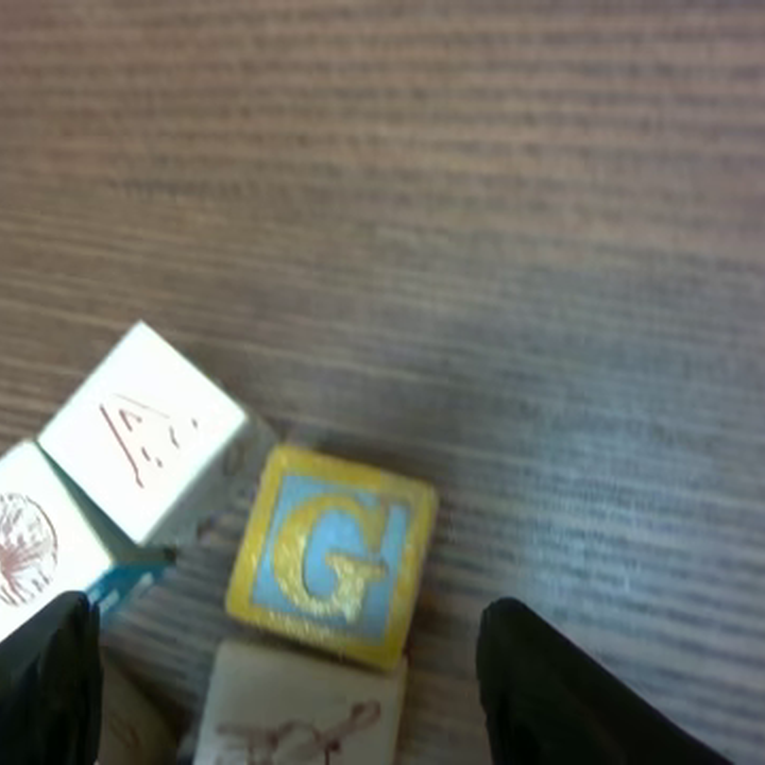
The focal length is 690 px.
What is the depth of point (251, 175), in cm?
17.1
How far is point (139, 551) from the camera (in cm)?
13.5
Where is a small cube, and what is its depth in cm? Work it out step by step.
Position in the image: (343, 517)
Opposite edges: (308, 642), (361, 467)
Size in pixels = √((361 - 308)² + (642 - 467)²) = 183 px
Physical size ≈ 3.0 cm
Depth = focal length × physical size / size in pixels = 690 × 3.0 / 183 = 11.3 cm
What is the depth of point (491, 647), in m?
0.091
